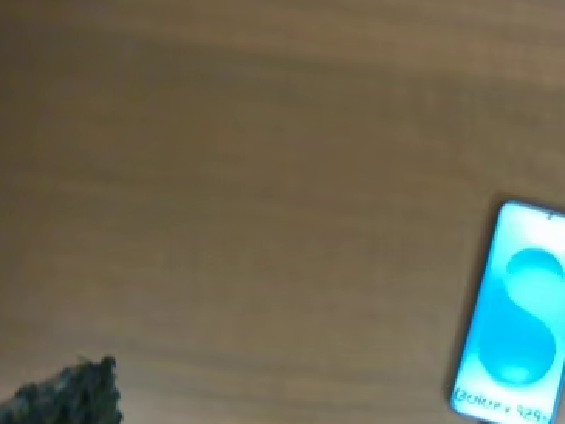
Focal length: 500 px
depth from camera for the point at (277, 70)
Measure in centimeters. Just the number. 38.0
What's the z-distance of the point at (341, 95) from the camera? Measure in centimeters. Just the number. 37.1
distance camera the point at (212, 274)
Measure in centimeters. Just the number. 37.7
